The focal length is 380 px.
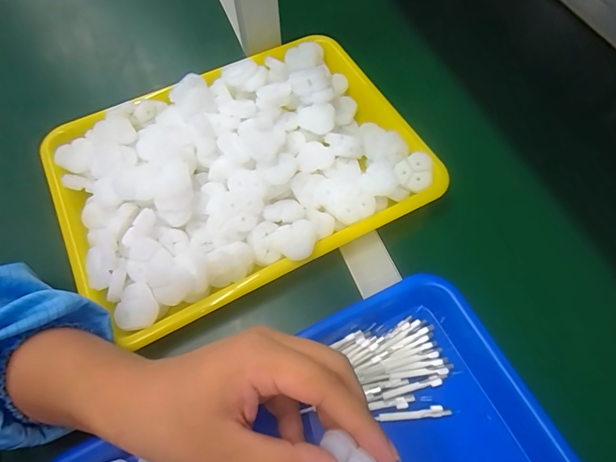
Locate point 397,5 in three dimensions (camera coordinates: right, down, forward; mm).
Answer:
(182, -458, 780)

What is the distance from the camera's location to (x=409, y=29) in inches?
32.98

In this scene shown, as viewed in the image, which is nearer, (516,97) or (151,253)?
(151,253)

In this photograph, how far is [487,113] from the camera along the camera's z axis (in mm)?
1034

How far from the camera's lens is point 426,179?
0.36 meters

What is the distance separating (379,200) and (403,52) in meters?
0.67

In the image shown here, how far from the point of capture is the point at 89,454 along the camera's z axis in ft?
0.86

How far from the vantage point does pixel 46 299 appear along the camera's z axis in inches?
10.04

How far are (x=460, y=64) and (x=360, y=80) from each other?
2.049 feet

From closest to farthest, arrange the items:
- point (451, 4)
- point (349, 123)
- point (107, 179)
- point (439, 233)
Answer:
point (107, 179) → point (349, 123) → point (451, 4) → point (439, 233)

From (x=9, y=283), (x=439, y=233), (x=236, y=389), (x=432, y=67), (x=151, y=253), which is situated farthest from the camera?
(x=439, y=233)

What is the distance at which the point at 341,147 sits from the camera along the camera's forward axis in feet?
1.22

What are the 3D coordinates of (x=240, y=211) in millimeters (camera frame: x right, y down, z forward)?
(-58, -17, 329)

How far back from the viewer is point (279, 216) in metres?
0.34

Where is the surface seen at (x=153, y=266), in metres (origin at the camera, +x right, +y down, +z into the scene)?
(-0.125, 0.028, 0.310)

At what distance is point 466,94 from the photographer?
996 millimetres

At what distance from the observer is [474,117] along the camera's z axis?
1.04 m

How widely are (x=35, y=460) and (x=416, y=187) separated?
36.9 cm

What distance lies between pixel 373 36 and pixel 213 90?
56.8 cm

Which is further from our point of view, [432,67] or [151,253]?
[432,67]

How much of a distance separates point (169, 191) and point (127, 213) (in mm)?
46

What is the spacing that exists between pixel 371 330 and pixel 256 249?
0.12 metres

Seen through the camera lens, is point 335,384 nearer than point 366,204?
Yes
